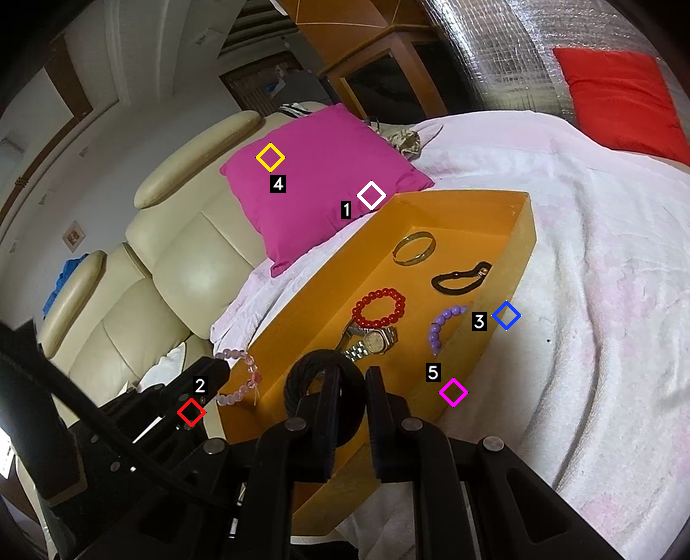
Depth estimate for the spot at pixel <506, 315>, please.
around 20.9 cm
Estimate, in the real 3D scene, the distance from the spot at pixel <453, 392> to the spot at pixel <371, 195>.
around 41.9 cm
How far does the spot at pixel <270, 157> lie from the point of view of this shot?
around 51.8 cm
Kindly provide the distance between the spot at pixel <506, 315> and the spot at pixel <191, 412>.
around 25.2 cm
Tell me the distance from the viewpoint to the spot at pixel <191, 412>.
around 11.9 cm
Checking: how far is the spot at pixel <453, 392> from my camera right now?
around 18.2 cm
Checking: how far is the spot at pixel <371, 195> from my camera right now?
around 49.2 cm
